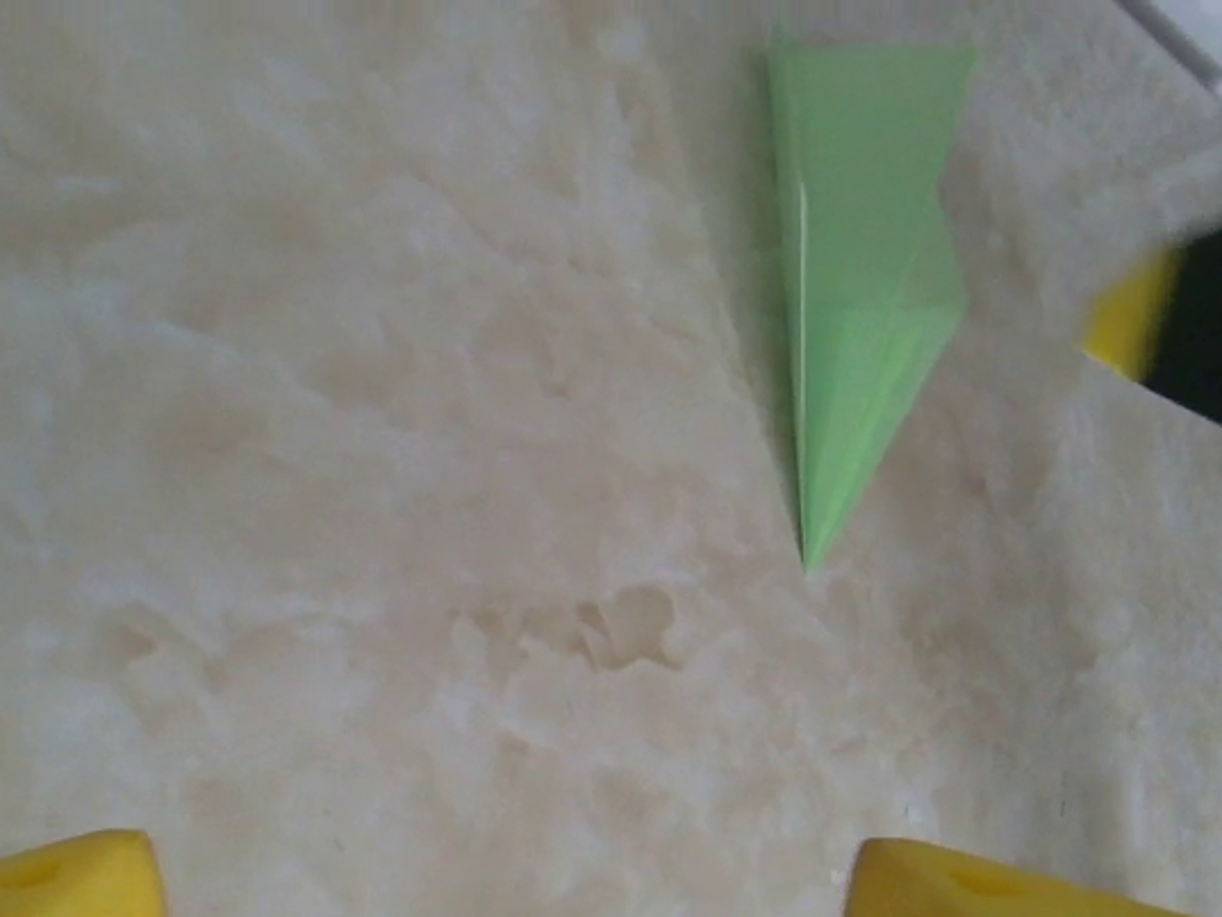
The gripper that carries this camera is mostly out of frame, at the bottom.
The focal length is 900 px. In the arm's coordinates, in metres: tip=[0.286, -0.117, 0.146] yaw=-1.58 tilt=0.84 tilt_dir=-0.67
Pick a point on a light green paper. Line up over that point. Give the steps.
Light green paper: pixel (863, 112)
Where the gripper would land: (169, 788)
Error right in the image ~ 0.270 m
Error up in the image ~ 0.276 m
Image right, in the arm's axes = (cos(yaw), sin(yaw)) = (cos(-1.58), sin(-1.58)) = (-0.009, -1.000)
Image up, in the arm's axes = (-sin(yaw), cos(yaw)) = (1.000, -0.009)
Move = error right * image right + error up * image up = 0.270 * (-0.009, -1.000) + 0.276 * (1.000, -0.009) = (0.274, -0.272) m
Goal = tip + move = (0.286, -0.117) + (0.274, -0.272) = (0.560, -0.389) m
Length of the move = sqrt(0.274**2 + (-0.272)**2) = 0.386 m
Lined up before moving (within 0.02 m)? 0.386 >= 0.02, so no
